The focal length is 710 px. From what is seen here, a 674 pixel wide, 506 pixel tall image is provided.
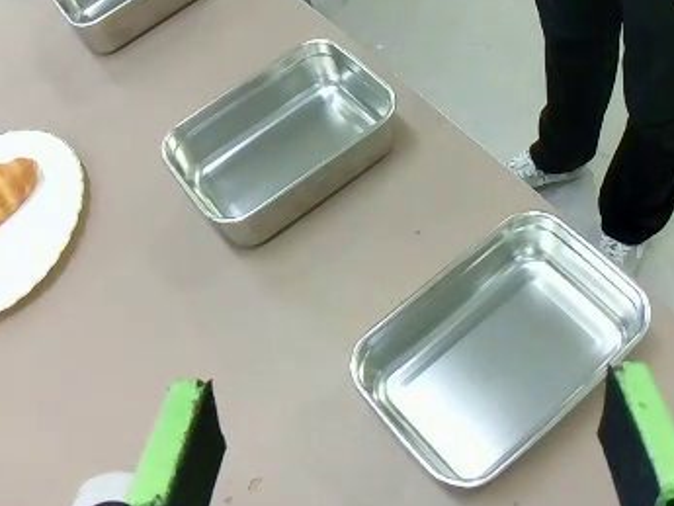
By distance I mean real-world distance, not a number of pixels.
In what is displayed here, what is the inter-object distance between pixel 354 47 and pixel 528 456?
1.369ft

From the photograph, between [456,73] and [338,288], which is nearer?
[338,288]

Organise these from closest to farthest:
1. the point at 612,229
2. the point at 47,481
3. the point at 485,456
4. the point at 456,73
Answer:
the point at 485,456 < the point at 47,481 < the point at 612,229 < the point at 456,73

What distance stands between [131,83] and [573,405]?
0.546 meters

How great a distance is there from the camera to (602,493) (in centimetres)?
43.3

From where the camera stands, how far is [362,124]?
611 millimetres

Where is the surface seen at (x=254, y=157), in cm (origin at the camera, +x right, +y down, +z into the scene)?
(-7.4, -8.6, 62.8)

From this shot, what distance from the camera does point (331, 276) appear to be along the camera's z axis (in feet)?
1.829

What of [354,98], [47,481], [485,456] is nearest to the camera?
[485,456]

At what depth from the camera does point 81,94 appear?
0.727 m

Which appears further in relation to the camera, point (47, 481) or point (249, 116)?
point (249, 116)

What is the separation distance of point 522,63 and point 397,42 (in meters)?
0.371

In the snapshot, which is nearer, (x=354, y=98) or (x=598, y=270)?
(x=598, y=270)

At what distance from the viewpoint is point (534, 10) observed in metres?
1.927

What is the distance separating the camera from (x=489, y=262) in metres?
0.495

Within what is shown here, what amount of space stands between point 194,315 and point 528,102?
142.3 centimetres

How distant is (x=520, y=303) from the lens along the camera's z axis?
20.07 inches

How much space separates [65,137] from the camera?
2.291ft

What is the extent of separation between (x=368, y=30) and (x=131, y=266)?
1.590 m

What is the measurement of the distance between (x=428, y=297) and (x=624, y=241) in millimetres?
1059

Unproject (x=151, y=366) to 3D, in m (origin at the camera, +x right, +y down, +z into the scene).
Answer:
(-0.148, 0.092, 0.548)

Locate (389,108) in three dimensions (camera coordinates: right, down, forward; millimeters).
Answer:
(42, -116, 559)

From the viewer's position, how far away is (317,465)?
1.588ft
